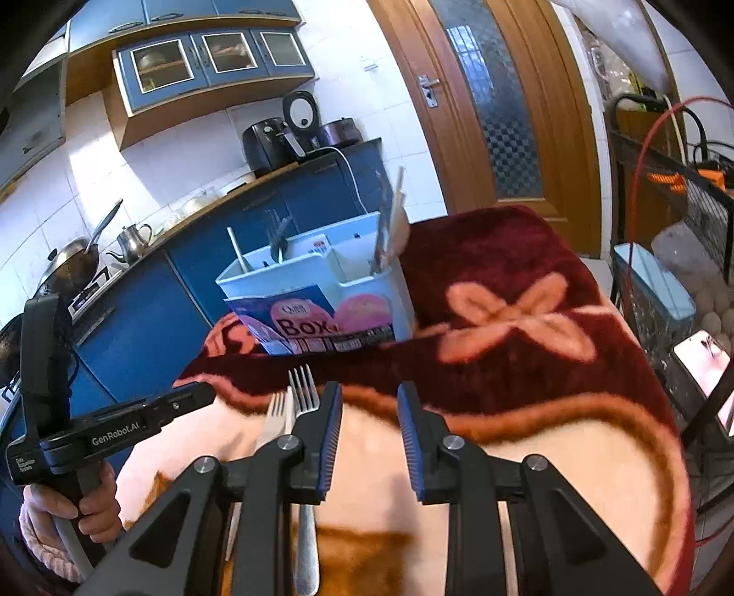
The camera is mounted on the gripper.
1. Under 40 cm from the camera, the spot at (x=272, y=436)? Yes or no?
Yes.
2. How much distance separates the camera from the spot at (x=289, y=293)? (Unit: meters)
Roughly 0.233 m.
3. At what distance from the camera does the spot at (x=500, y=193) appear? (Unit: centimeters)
Roughly 122.0 cm.
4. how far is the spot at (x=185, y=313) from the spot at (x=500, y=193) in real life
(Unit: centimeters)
Roughly 145.0 cm.
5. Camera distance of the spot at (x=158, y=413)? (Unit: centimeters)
Roughly 13.0 cm.
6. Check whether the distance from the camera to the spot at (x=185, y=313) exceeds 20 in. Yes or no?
Yes.
